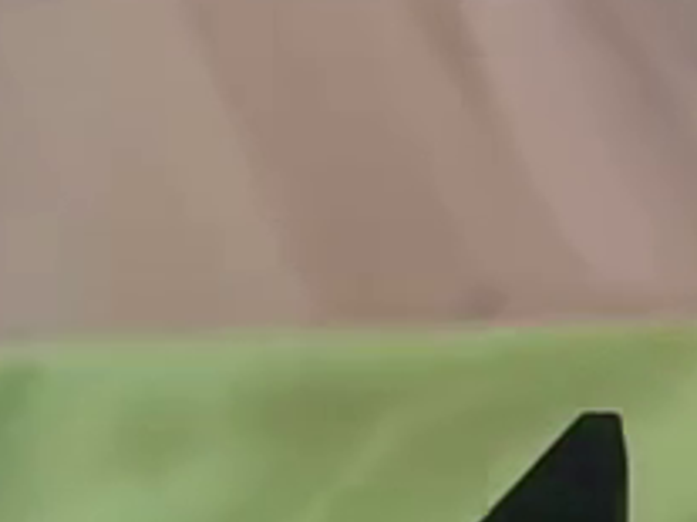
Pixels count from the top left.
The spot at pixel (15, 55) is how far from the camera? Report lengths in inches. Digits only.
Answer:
10.8
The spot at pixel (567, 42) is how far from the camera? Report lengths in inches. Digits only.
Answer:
8.9
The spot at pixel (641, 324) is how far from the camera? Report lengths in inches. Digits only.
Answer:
7.8
